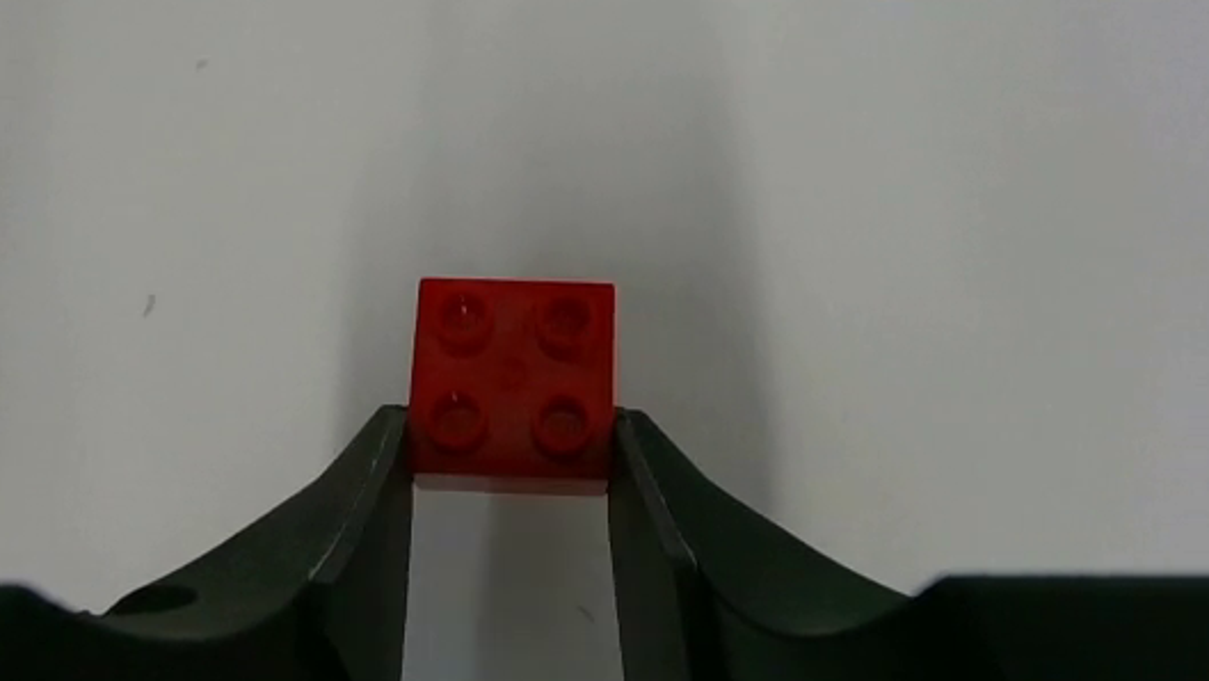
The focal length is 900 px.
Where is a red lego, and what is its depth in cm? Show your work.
Position in the image: (515, 353)
Edges: (508, 489), (517, 281)
Apparent size = sqrt((517 - 508)^2 + (489 - 281)^2) = 208 px
True size: about 3.2 cm
Distance from the camera = focal length * true size / apparent size = 900 * 3.2 / 208 = 13.8 cm
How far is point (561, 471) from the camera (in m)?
0.13
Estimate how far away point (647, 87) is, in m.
0.19
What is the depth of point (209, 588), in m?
0.08
